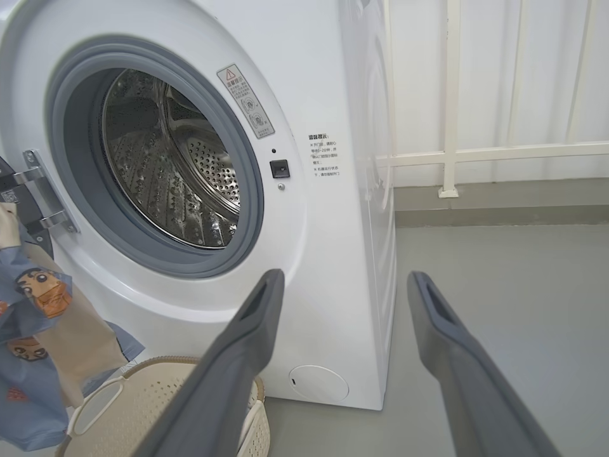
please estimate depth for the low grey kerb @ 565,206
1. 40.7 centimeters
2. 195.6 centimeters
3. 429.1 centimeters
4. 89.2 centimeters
4
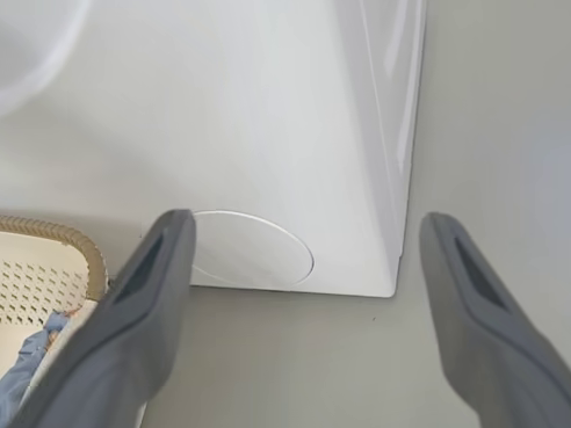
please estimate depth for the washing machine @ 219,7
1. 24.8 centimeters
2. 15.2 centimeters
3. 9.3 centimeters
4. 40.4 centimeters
1
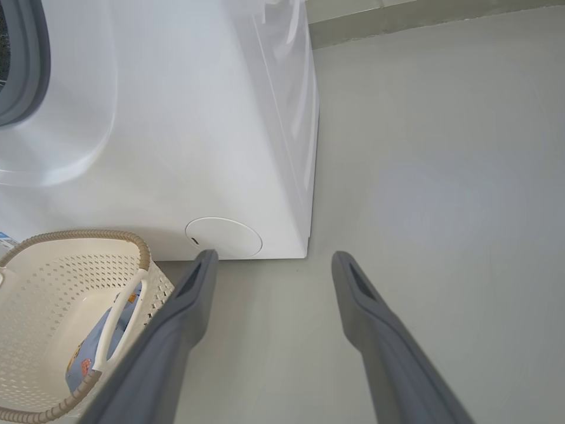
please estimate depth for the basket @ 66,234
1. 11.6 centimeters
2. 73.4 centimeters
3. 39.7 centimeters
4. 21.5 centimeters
3
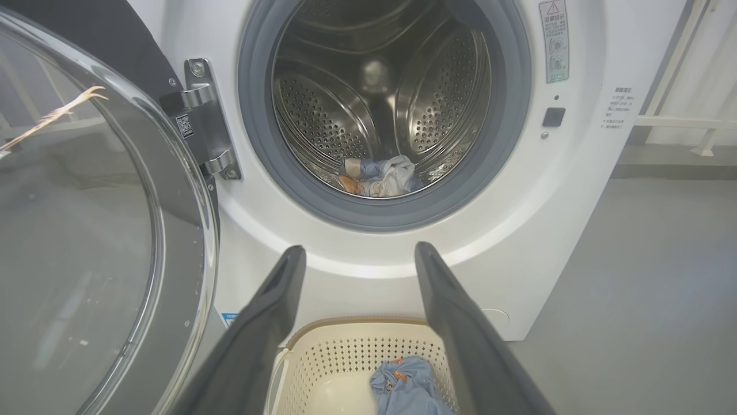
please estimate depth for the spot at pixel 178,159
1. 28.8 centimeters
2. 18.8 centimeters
2
